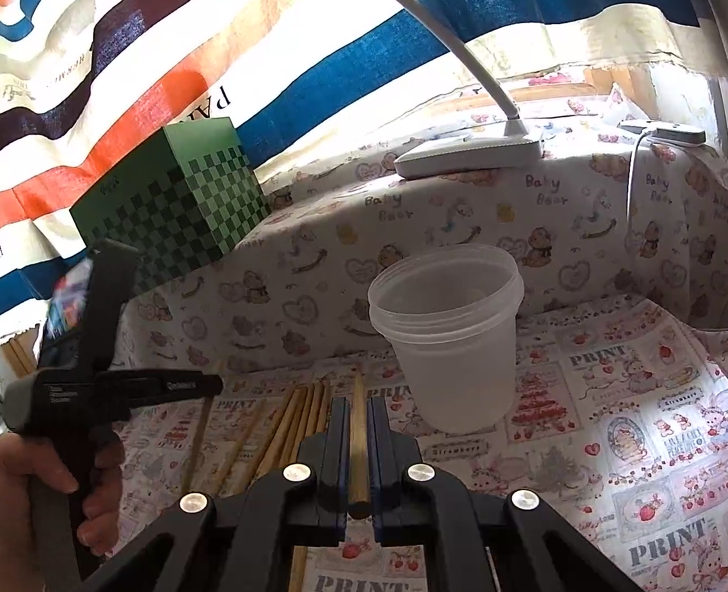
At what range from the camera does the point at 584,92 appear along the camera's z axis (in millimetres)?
303

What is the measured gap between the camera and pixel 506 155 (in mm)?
226

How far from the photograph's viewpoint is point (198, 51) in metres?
0.306

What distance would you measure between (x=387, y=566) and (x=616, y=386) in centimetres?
19.8

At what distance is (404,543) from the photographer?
0.064 m

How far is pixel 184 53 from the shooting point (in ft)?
0.962

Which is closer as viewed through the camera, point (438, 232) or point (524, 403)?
point (524, 403)

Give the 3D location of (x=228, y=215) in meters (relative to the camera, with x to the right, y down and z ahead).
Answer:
(-0.129, -0.079, 0.296)

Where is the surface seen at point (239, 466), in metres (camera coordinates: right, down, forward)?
(-0.105, 0.143, 0.243)

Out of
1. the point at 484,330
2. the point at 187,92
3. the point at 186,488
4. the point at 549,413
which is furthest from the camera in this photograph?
the point at 187,92

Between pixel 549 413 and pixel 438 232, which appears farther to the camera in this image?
pixel 438 232

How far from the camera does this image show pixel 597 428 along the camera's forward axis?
16.9cm

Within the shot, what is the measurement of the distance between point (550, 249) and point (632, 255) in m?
0.096

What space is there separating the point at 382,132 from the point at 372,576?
0.391 meters

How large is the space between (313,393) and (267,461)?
8.4 cm

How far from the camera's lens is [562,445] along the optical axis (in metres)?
0.172

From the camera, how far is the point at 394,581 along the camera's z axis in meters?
0.131

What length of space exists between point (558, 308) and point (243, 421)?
327 millimetres

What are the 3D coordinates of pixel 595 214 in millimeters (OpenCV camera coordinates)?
(200, -74, 235)

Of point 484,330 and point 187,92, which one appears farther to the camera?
point 187,92

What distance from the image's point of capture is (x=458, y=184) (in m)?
0.249

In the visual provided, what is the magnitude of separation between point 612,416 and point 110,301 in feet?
1.017

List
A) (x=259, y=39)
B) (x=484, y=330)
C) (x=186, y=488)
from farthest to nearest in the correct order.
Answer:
1. (x=259, y=39)
2. (x=186, y=488)
3. (x=484, y=330)
